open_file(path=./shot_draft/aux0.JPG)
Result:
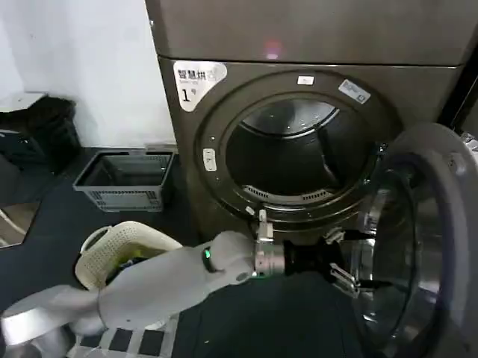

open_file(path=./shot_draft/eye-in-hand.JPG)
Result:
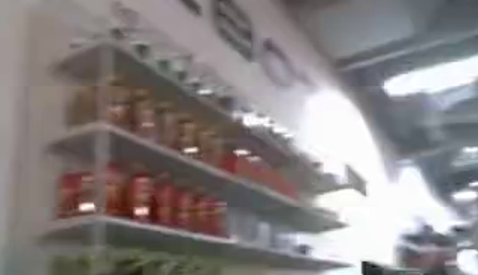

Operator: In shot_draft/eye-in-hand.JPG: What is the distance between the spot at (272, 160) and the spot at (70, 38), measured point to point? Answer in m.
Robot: 1.57 m
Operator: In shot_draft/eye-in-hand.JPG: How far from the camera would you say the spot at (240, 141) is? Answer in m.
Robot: 2.73 m
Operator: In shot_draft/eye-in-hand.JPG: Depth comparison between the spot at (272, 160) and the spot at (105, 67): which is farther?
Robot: the spot at (272, 160)
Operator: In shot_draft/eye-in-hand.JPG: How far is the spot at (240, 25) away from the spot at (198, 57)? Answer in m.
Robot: 0.76 m
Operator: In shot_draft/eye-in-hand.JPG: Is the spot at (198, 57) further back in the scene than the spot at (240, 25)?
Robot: nope
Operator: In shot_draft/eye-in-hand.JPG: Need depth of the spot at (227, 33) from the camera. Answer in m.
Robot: 3.37 m
